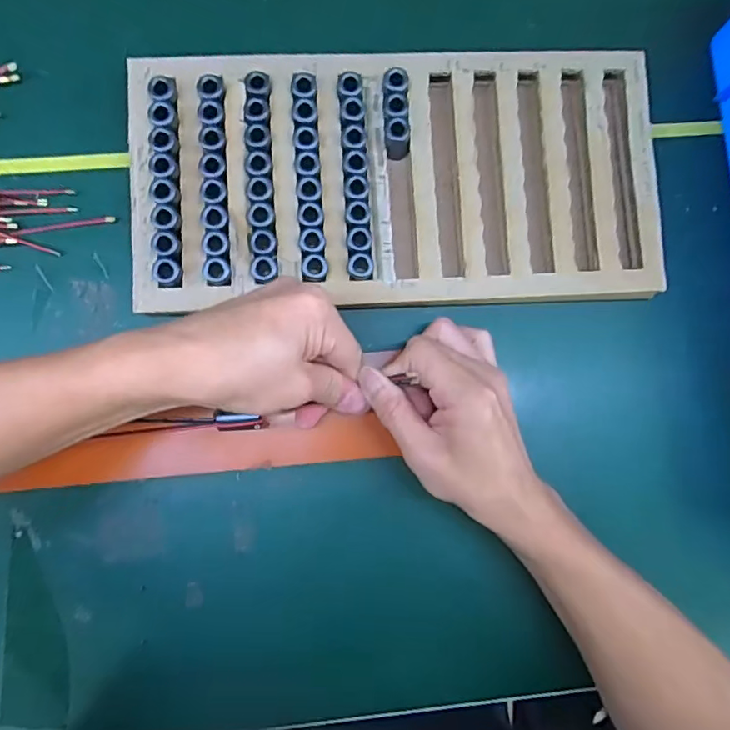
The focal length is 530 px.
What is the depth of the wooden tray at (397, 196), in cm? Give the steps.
Edges: (128, 185), (656, 171)
True span ≈ 36.7 cm
Apparent span = √((656 − 128)² + (185 − 171)²) = 528 px
Depth = focal length × true span ÷ apparent span = 530 × 36.7 ÷ 528 = 36.8 cm
